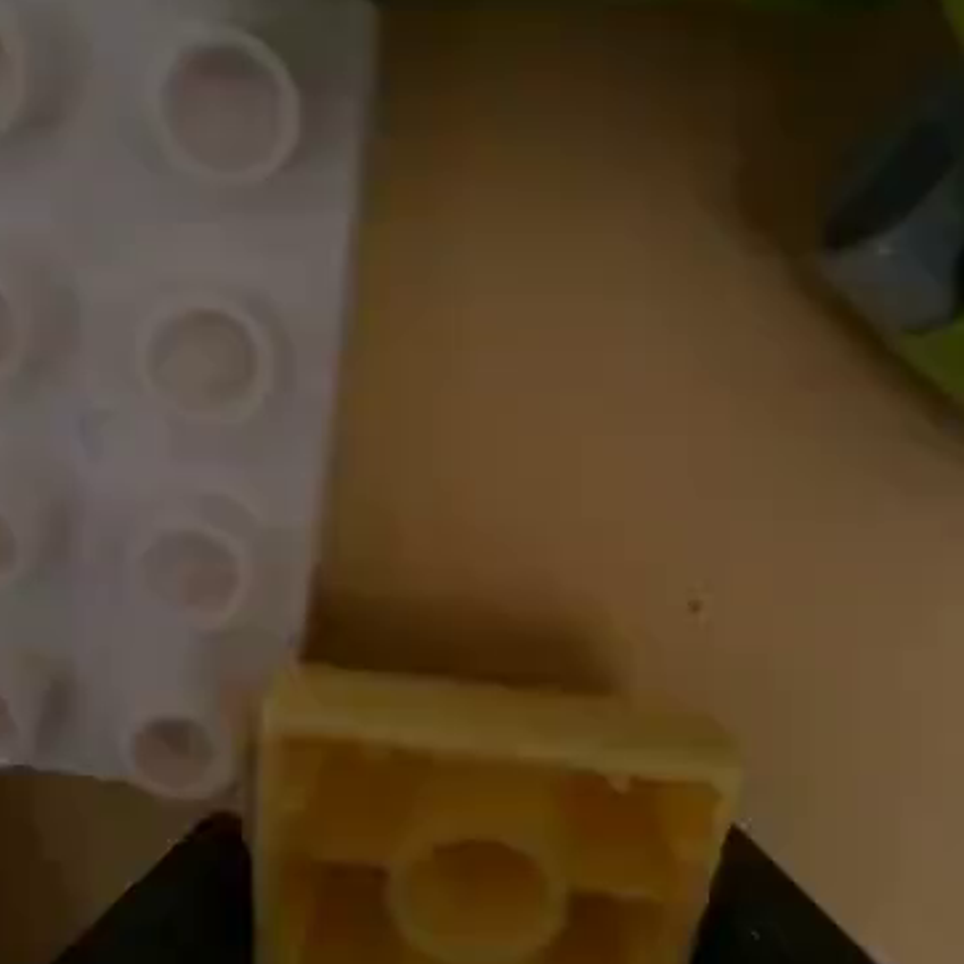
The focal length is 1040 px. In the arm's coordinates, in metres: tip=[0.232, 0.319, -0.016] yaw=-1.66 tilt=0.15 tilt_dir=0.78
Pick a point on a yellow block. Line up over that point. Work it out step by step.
Yellow block: pixel (484, 896)
Spot straight below the gripper: (461, 864)
Offset right in the image ≈ 0.004 m
Offset up in the image ≈ 0.015 m (as if seen from straight overhead; perspective puts the point's pixel below the landing spot)
Image right, in the arm's axes = (cos(yaw), sin(yaw)) = (cos(-1.66), sin(-1.66)) = (-0.089, -0.996)
Image up, in the arm's axes = (-sin(yaw), cos(yaw)) = (0.996, -0.089)
Move = offset right × image right + offset up × image up = 0.004 × (-0.089, -0.996) + 0.015 × (0.996, -0.089) = (0.015, -0.005) m
Target = tip + move = (0.232, 0.319) + (0.015, -0.005) = (0.247, 0.314) m
Distance to move = √(0.015² + (-0.005)²) = 0.016 m
Lined up to begin with (within 0.02 m)? 0.016 < 0.02, so yes
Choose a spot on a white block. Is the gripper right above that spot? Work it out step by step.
White block: pixel (104, 359)
Spot straight below the gripper: (461, 864)
Offset right in the image ≈ -0.025 m
Offset up in the image ≈ 0.048 m
Image right, in the arm's axes = (cos(yaw), sin(yaw)) = (cos(-1.66), sin(-1.66)) = (-0.089, -0.996)
Image up, in the arm's axes = (-sin(yaw), cos(yaw)) = (0.996, -0.089)
Move = offset right × image right + offset up × image up = -0.025 × (-0.089, -0.996) + 0.048 × (0.996, -0.089) = (0.050, 0.021) m
Target = tip + move = (0.232, 0.319) + (0.050, 0.021) = (0.282, 0.340) m
Distance to move = √(0.050² + 0.021²) = 0.054 m
Lined up (within 0.02 m)? 0.054 ≥ 0.02, so no
